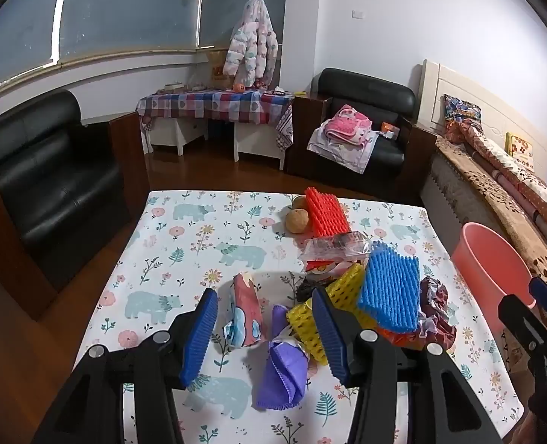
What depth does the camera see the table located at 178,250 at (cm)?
28.0
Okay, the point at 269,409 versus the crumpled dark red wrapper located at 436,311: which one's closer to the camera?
point at 269,409
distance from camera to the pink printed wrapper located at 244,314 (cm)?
19.2
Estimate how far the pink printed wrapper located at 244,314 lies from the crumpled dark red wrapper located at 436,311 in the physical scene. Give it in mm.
187
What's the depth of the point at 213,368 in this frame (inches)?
6.7
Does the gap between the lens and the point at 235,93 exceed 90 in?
no
